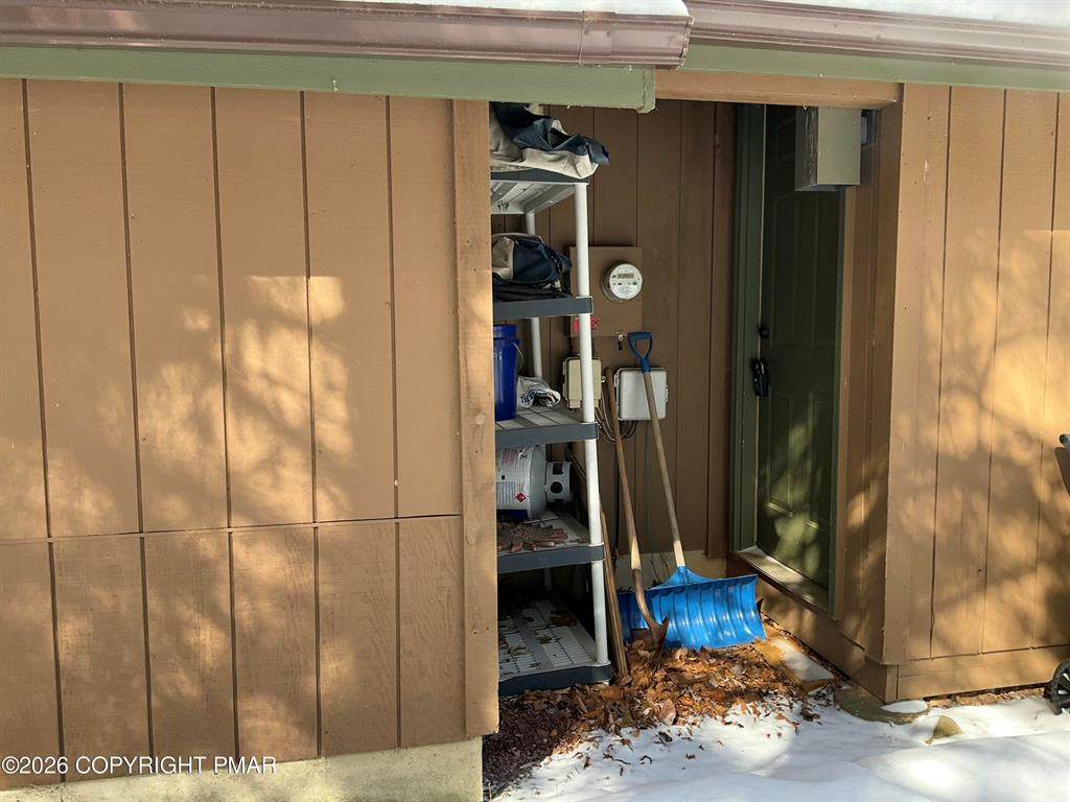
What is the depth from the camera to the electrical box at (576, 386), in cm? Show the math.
Edge pixels: (577, 357), (577, 409)
Real size across the line of sight ≈ 23.8 cm
Size in pixels = 409 − 357 = 52 px
Focal length ≈ 900 px
Distance = focal length × real size ÷ size in pixels = 900 × 23.8 ÷ 52 = 411.9 cm
